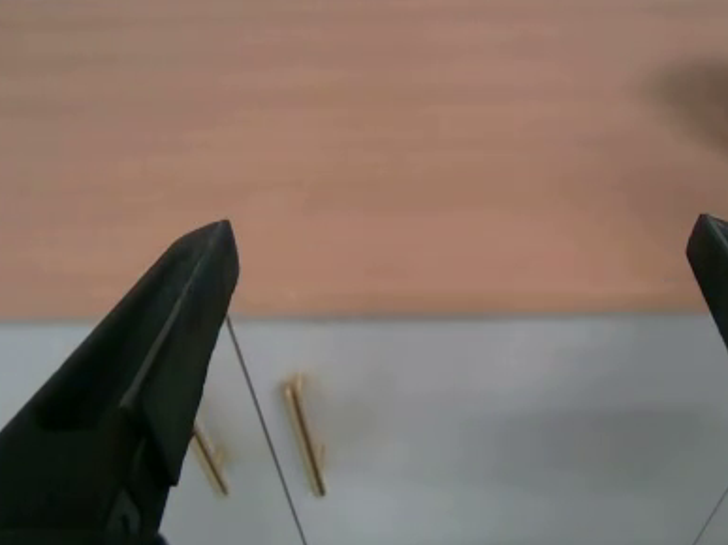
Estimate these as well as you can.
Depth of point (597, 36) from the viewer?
0.635 m
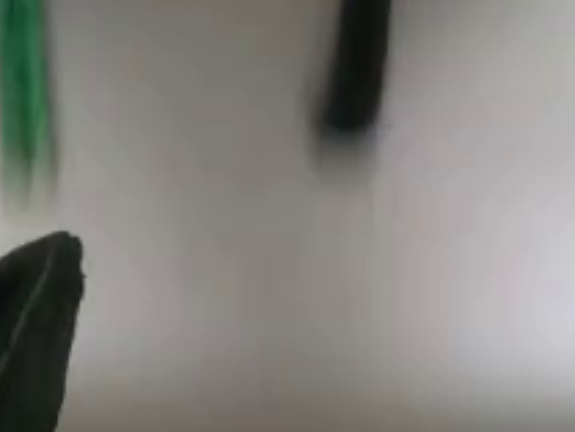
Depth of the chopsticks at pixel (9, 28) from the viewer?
0.251 m
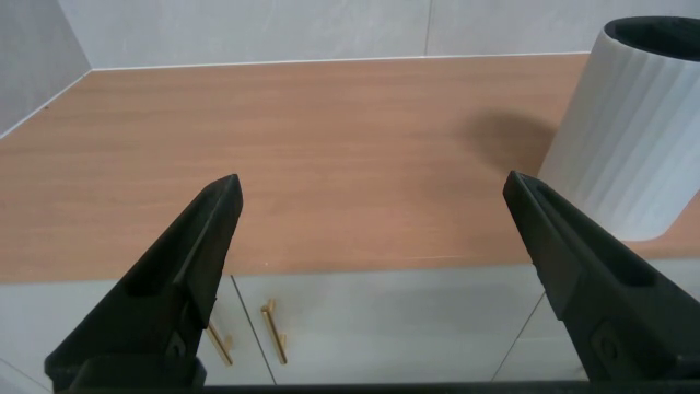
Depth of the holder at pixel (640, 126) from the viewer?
0.330 m
